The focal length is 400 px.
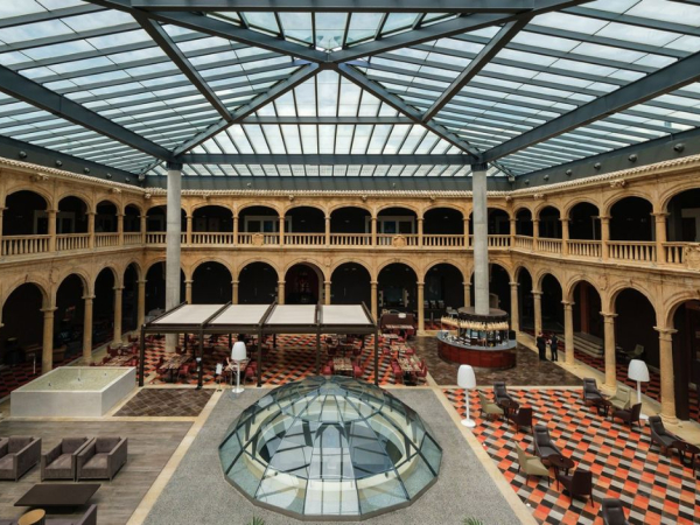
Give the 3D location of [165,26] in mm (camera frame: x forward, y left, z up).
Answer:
(9215, 4364, 5558)

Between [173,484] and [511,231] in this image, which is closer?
[173,484]

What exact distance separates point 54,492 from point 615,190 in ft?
64.3

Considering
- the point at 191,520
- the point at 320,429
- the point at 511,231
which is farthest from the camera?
the point at 511,231

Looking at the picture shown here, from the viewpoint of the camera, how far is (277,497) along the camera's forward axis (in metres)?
8.54

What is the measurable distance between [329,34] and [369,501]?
37.5 feet

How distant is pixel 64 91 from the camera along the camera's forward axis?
456 inches

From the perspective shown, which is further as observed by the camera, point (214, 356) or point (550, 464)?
point (214, 356)

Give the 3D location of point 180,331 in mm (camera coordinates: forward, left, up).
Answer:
(15974, 6938, -2834)

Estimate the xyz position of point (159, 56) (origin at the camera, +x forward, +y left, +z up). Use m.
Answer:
(10.39, 5.08, 5.47)

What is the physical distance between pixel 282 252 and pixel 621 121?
56.3 ft

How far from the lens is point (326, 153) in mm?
21842

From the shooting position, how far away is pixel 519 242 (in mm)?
23708

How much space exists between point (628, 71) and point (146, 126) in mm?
16346

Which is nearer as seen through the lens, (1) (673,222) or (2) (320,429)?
(2) (320,429)

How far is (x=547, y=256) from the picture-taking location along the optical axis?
64.8 feet

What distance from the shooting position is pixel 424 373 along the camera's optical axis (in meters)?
16.5

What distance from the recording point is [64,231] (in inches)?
854

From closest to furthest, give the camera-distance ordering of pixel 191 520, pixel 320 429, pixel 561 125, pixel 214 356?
pixel 191 520 < pixel 320 429 < pixel 561 125 < pixel 214 356

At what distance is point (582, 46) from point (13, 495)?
16.5m

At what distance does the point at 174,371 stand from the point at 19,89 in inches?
432

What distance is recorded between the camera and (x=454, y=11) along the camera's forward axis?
8.30 meters

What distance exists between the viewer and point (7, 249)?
48.4 feet
